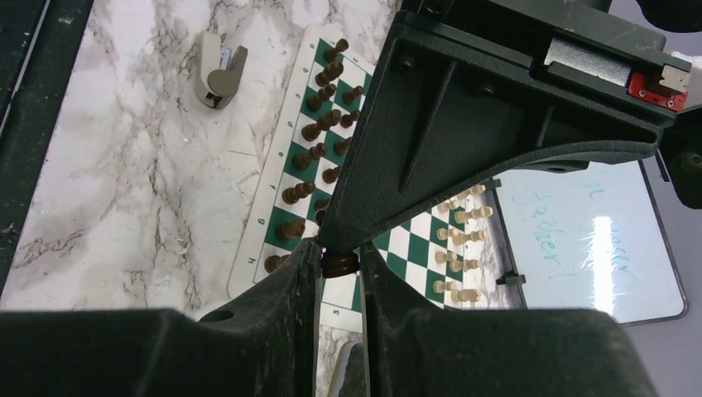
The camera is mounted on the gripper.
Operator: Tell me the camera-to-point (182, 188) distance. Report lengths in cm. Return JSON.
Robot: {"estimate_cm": 29.6}
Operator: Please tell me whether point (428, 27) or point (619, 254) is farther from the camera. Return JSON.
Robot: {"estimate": "point (619, 254)"}
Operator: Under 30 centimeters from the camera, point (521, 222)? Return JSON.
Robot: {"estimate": false}
